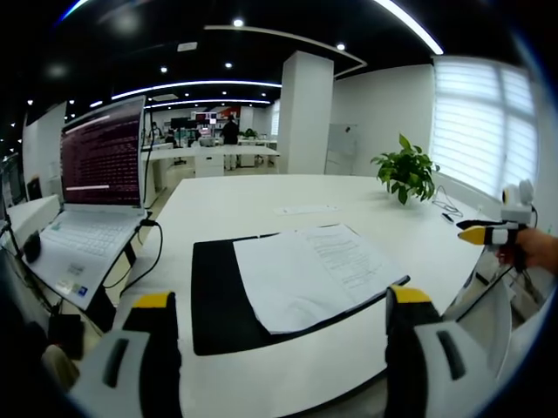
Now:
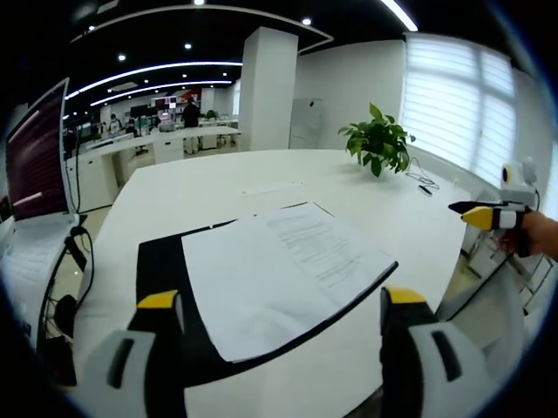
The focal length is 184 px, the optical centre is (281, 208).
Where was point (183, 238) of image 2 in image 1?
[234, 243]
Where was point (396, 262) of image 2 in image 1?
[408, 276]
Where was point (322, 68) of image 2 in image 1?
[356, 93]
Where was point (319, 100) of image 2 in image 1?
[354, 126]
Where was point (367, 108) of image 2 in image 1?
[397, 138]
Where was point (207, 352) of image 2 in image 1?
[252, 326]
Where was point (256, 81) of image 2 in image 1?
[295, 104]
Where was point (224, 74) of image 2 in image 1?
[263, 94]
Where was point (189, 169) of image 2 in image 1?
[232, 185]
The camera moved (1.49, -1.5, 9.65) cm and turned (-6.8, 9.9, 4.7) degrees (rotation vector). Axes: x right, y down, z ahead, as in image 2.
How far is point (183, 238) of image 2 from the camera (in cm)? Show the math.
In image 1: (234, 243)
Lens distortion: too large to triangulate
Depth ≈ 36.1 cm
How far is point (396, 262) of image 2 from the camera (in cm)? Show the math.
In image 1: (408, 276)
Lens distortion: too large to triangulate
Depth ≈ 33.4 cm
